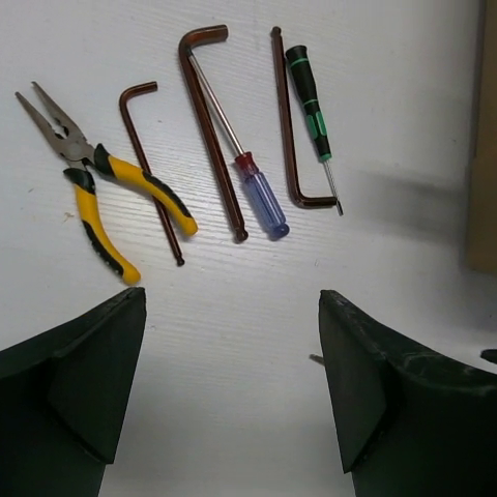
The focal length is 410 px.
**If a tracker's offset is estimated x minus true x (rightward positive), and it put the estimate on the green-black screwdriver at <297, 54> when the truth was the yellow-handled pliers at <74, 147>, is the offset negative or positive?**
positive

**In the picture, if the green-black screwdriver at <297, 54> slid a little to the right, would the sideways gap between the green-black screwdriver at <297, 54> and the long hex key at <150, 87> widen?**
yes

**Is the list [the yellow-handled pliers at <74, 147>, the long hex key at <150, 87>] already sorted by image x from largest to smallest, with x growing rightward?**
no

